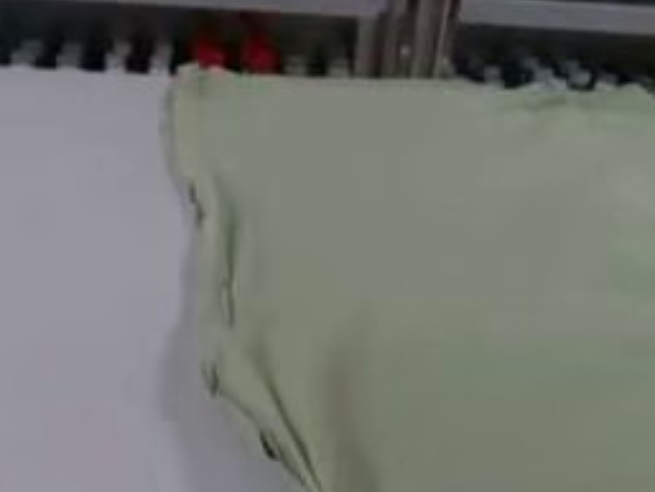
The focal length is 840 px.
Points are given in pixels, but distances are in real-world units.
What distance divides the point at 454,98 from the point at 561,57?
107.0 centimetres

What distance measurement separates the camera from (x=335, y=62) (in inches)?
57.99

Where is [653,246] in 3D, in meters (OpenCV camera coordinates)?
(0.169, 0.001, 0.447)

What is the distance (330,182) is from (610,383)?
7.73 inches

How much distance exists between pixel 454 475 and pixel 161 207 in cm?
22.4

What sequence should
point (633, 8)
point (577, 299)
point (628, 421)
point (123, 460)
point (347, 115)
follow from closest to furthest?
point (123, 460) → point (628, 421) → point (577, 299) → point (347, 115) → point (633, 8)

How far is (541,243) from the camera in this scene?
43.7cm

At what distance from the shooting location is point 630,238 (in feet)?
1.486

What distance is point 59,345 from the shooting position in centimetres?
32.1

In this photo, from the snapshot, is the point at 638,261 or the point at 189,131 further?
the point at 189,131

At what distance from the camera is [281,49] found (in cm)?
150.1

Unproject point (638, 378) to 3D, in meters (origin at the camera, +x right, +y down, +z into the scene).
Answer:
(0.123, 0.053, 0.337)

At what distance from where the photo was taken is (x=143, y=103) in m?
0.555

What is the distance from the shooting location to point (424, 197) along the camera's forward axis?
0.466 meters

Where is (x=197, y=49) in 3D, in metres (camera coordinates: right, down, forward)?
(-0.210, -0.310, 1.371)

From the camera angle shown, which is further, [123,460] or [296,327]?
[296,327]

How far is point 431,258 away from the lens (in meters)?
0.408

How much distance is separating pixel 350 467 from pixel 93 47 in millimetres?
1305

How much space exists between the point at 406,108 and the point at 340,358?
0.907 ft

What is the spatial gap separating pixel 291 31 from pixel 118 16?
0.300 m

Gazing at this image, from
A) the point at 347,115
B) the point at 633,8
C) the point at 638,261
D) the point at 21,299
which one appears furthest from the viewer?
the point at 633,8

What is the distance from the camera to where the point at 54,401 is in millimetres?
292
